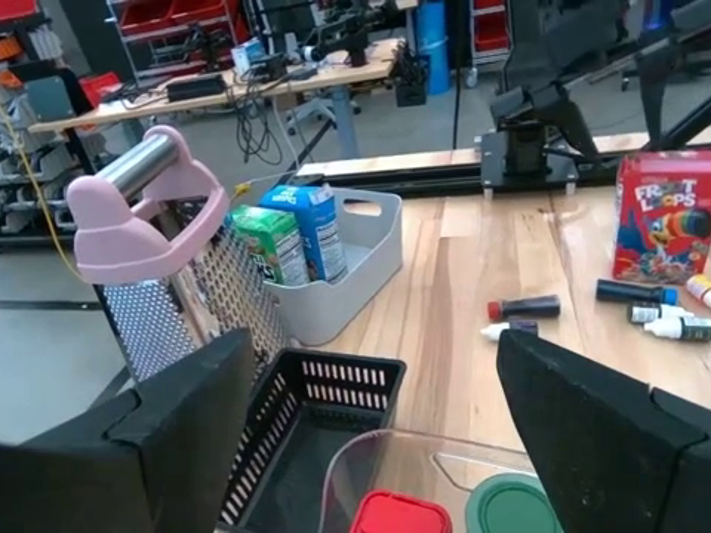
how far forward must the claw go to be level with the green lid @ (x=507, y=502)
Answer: 2.7 in or so.
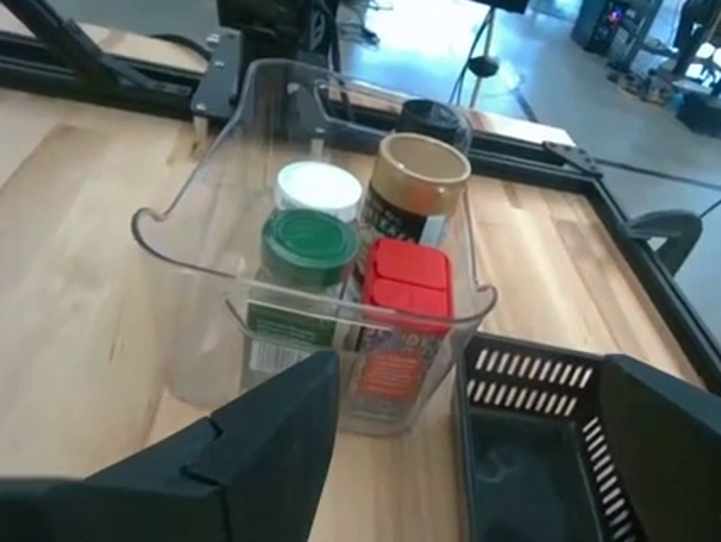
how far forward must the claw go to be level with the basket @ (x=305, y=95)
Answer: 15.8 in or so.
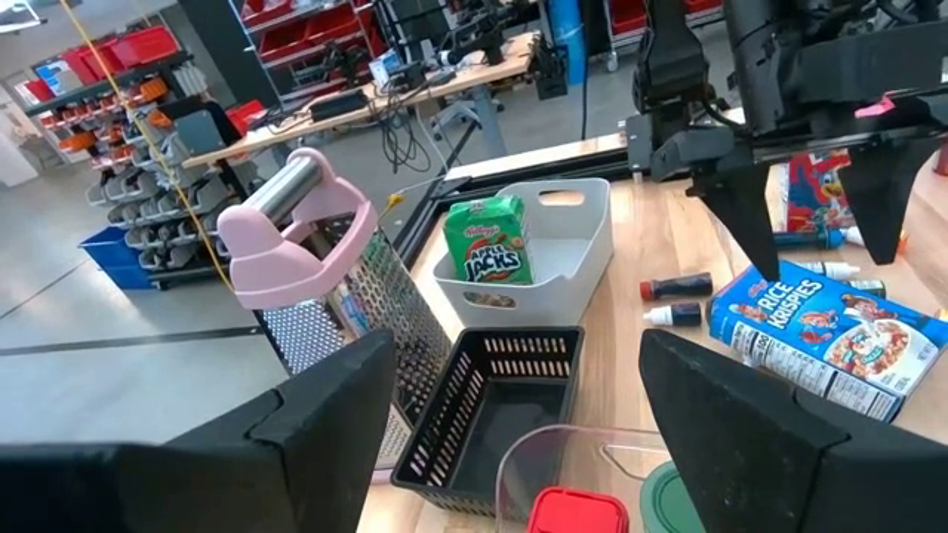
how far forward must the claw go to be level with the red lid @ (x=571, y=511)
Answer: 3.5 in or so.
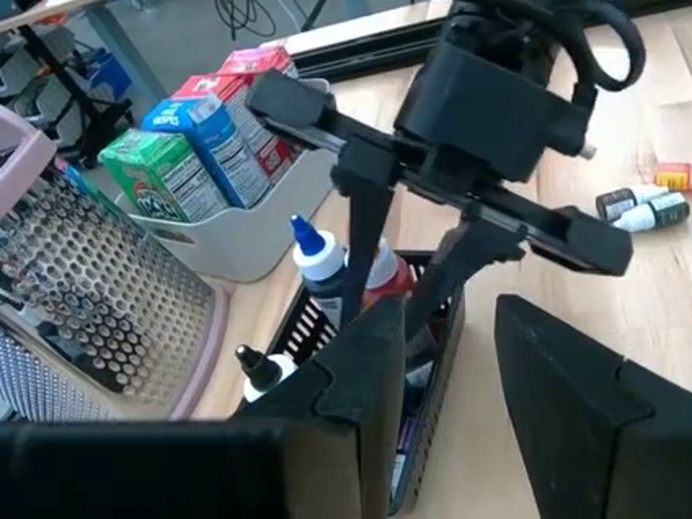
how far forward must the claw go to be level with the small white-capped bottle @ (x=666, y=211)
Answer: 9.5 in or so.
